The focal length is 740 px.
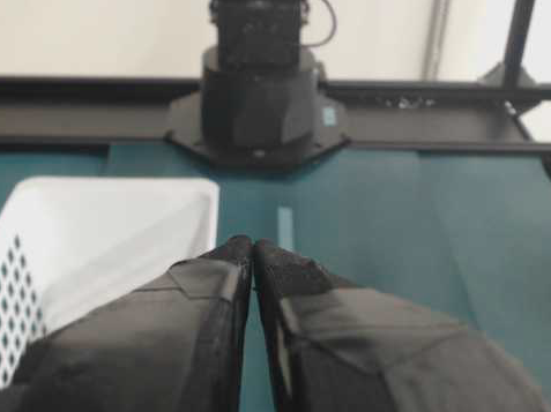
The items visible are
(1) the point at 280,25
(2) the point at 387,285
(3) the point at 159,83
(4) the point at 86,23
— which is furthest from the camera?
(4) the point at 86,23

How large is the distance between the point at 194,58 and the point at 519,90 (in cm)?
69.2

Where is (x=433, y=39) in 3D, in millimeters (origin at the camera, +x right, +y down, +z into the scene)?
(299, -314, 1401)

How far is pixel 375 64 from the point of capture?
56.49 inches

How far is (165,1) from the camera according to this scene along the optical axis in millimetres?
1331

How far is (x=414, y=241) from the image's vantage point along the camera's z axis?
676mm

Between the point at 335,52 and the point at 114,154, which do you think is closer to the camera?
the point at 114,154

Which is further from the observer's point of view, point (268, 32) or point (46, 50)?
point (46, 50)

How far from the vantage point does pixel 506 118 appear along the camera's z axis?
0.887m

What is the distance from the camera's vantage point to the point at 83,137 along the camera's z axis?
0.812m

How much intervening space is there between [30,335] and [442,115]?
0.574 metres

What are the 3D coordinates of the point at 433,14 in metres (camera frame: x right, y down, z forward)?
(0.294, -0.357, 1.380)

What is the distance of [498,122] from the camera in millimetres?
874

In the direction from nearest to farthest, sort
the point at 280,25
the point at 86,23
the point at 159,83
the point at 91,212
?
the point at 91,212, the point at 280,25, the point at 159,83, the point at 86,23

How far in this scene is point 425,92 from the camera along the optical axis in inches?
36.21

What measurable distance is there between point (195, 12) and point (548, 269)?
35.23 inches

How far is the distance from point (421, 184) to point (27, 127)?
44.8 cm

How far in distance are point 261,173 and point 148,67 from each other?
703 millimetres

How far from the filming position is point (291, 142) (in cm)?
78.7

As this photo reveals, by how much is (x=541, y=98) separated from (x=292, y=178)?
32.8 cm

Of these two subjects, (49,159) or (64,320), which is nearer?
(64,320)

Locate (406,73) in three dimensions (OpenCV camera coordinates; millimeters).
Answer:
(254, -259, 1444)

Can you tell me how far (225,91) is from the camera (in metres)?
0.754
